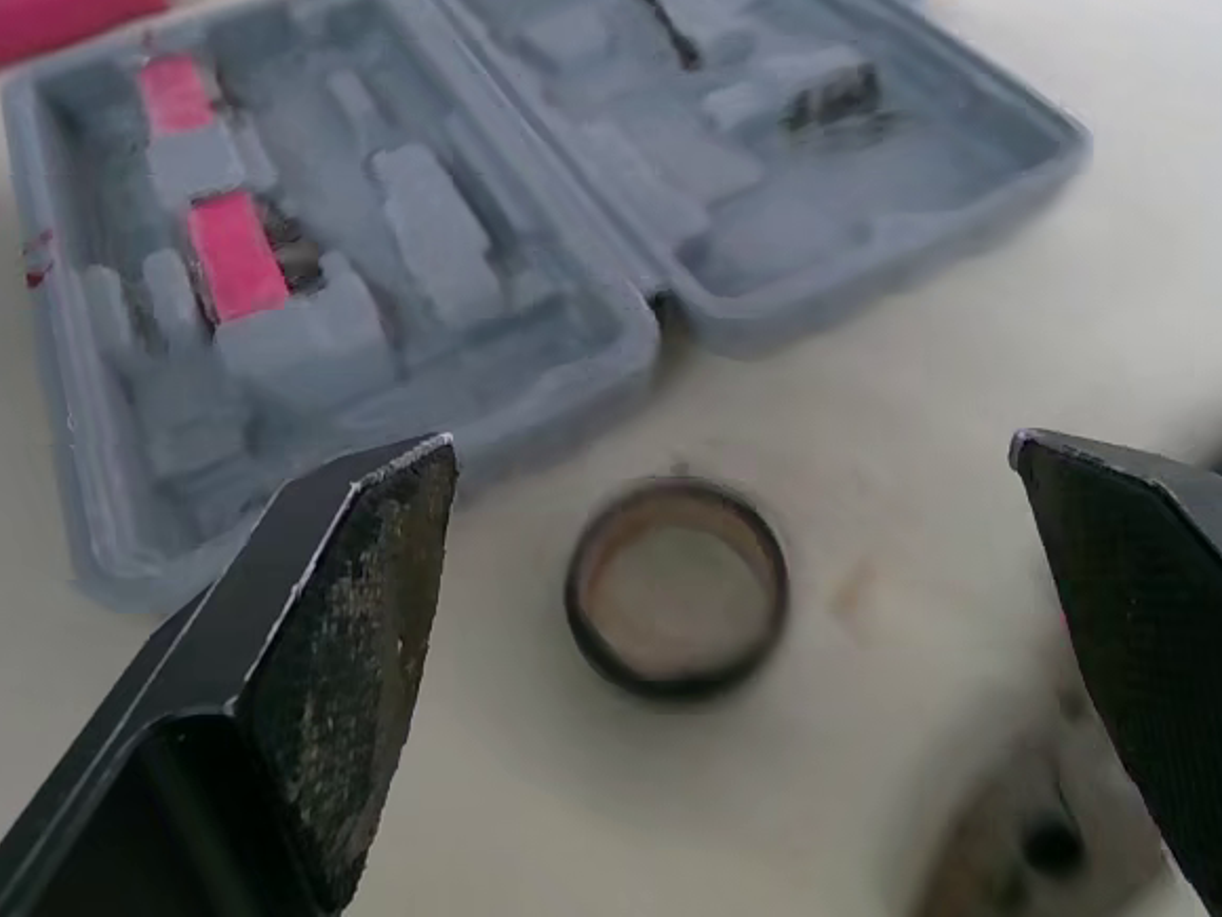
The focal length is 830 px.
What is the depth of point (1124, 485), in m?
0.078
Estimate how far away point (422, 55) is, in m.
0.246
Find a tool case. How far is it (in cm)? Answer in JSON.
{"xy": [348, 211], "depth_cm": 21.6}
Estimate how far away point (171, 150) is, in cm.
22.1
